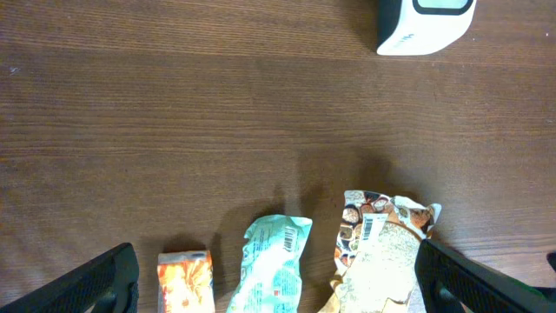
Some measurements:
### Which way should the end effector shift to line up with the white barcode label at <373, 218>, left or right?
My answer: right.

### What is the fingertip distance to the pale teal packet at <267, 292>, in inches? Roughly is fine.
Approximately 9 in.

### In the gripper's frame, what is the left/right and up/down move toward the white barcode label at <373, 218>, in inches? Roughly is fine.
Move the gripper 4 in to the right and 5 in down.

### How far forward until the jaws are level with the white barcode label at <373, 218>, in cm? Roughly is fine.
Looks like 17 cm.

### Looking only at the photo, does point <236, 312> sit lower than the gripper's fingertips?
Yes.

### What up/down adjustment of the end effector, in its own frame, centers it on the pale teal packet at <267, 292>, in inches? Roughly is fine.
The up/down move of the end effector in its own frame that lines it up with the pale teal packet at <267, 292> is 7 in down.

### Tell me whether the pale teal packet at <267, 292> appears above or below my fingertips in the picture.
In the picture, the pale teal packet at <267, 292> is below the fingertips.

